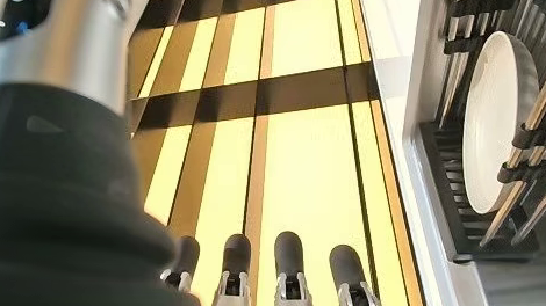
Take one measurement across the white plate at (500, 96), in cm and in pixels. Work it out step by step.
Actual size: about 18.9 cm
Edge pixels: (470, 202), (518, 39)
Size in the image = sqrt((518 - 470)^2 + (202 - 39)^2) = 170 px
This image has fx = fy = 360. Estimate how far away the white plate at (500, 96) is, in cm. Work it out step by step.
Depth = focal length * actual size / size in the image = 360 * 18.9 / 170 = 40.0 cm
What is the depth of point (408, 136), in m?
0.559
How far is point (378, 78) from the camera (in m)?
0.803
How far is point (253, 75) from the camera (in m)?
0.924
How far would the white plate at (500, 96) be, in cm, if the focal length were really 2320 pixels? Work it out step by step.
Depth = focal length * actual size / size in the image = 2320 * 18.9 / 170 = 257.9 cm
